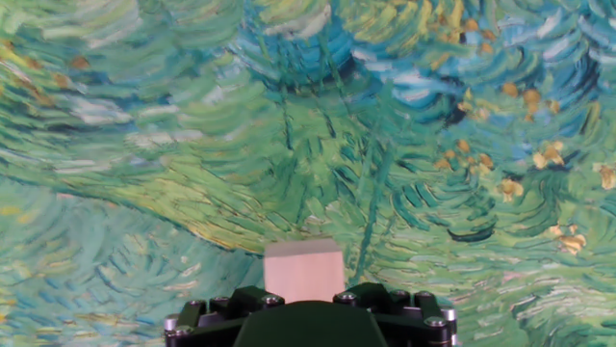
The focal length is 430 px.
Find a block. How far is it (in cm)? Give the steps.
Pixel: (302, 263)
Edge pixels: (264, 274), (342, 269)
Size in pixels = √((342 - 264)² + (274 - 269)²) = 78 px
Physical size ≈ 5.9 cm
Depth = focal length × physical size / size in pixels = 430 × 5.9 / 78 = 32.5 cm
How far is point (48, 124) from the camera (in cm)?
36.3
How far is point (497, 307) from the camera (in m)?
0.400
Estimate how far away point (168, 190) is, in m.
0.373
